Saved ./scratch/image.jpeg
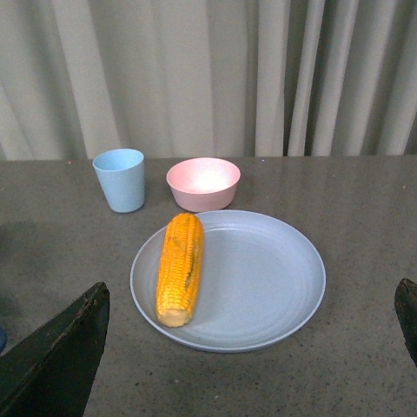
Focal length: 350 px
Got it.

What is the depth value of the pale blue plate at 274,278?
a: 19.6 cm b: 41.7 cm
b
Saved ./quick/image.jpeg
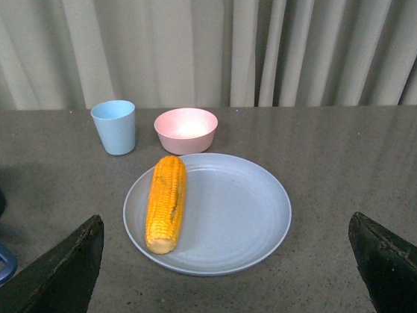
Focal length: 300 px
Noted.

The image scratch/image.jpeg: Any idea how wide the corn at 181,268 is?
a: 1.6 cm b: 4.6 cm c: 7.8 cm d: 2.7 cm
b
